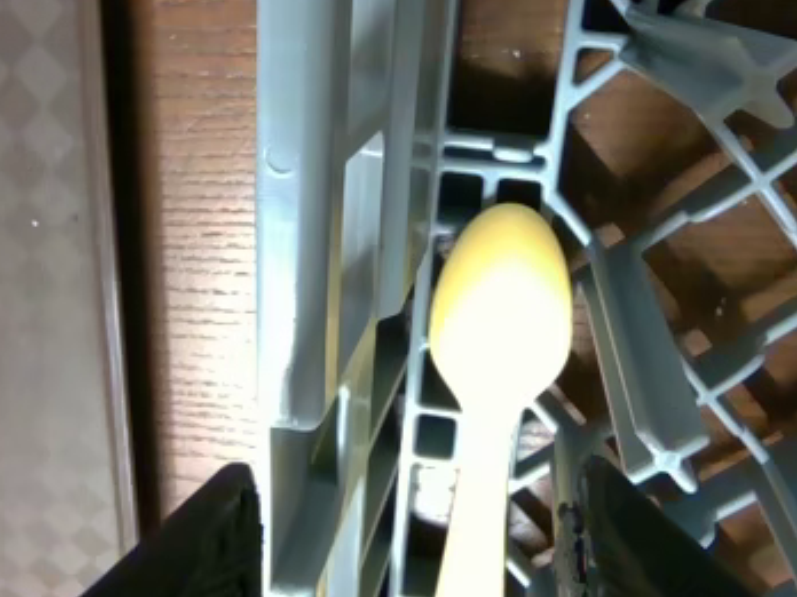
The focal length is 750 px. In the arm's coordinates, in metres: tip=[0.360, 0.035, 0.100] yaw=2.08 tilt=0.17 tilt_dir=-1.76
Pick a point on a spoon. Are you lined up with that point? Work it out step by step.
Spoon: pixel (502, 296)
Where the gripper would land: (449, 291)
Gap right in the image ≈ 0.012 m
Gap up in the image ≈ 0.001 m
Image right, in the arm's axes = (cos(yaw), sin(yaw)) = (cos(2.08), sin(2.08)) = (-0.487, 0.873)
Image up, in the arm's axes = (-sin(yaw), cos(yaw)) = (-0.873, -0.487)
Move = gap right · image right + gap up · image up = 0.012 · (-0.487, 0.873) + 0.001 · (-0.873, -0.487) = (-0.007, 0.010) m
Goal = tip + move = (0.360, 0.035) + (-0.007, 0.010) = (0.353, 0.045) m
Length of the move = √((-0.007)² + 0.010²) = 0.012 m
Lined up (within 0.02 m)? 0.012 < 0.02, so yes
